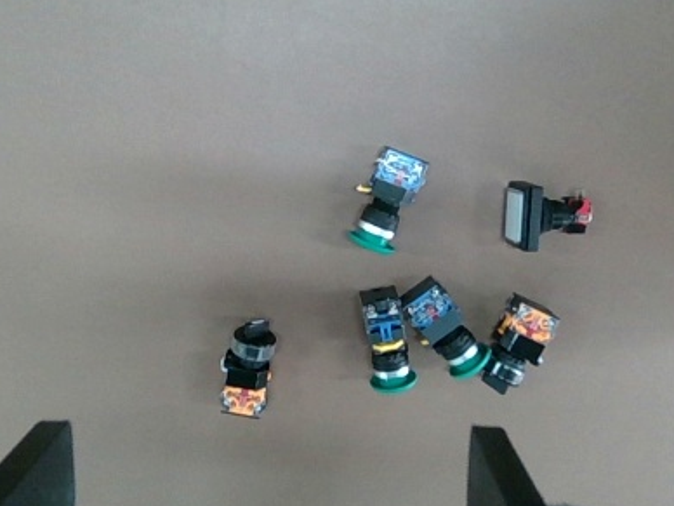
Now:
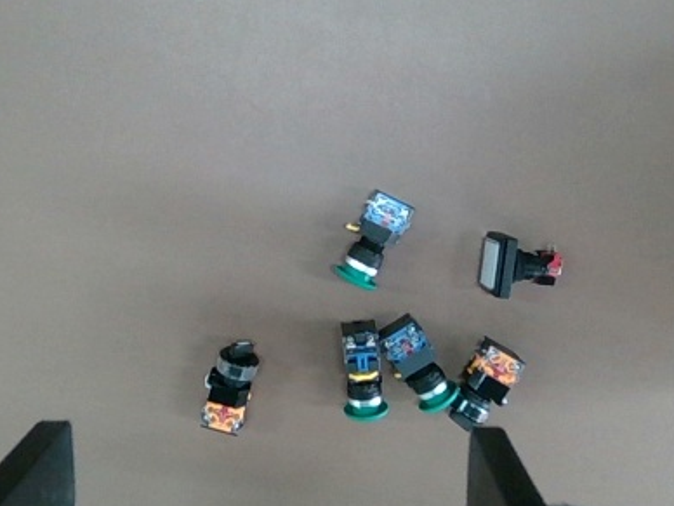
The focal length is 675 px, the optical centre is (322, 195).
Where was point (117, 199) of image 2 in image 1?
[109, 180]
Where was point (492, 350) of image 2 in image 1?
[523, 307]
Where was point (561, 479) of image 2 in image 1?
[605, 434]
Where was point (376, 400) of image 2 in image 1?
[403, 370]
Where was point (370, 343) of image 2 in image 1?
[393, 310]
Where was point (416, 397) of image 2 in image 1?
[445, 363]
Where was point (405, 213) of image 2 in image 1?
[419, 168]
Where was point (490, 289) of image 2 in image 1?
[517, 243]
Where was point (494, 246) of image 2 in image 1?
[517, 196]
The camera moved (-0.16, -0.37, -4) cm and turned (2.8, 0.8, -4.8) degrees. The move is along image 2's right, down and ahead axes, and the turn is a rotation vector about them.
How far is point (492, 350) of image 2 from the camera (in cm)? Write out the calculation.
Match in image 1: (523, 307)
Lens distortion: small
Without the rotation = (523, 307) rotated by (-2.8, -0.8, 4.8) degrees = (503, 357)
Disparity in x = 503 − 492 = 11 px
Pixels from centre = 503 − 322 = 181 px
Depth = (focal length × move right − pixels from centre × move ahead) ÷ disparity = (675 × (-0.16) − 181 × (-4)) ÷ 11 = (-108 − (-724)) ÷ 11 = 616 ÷ 11 = 56.0 cm
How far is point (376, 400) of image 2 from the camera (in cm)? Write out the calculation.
Match in image 1: (403, 370)
Lens distortion: small
Without the rotation = (403, 370) rotated by (-2.8, -0.8, 4.8) degrees = (378, 411)
Disparity in y = 411 − 400 = 11 px
Pixels from centre = 411 − 195 = 216 px
Depth = (focal length × move down − pixels from centre × move ahead) ÷ disparity = (675 × (-0.37) − 216 × (-4)) ÷ 11 = (-249.75 − (-864)) ÷ 11 = 614.25 ÷ 11 = 55.8 cm
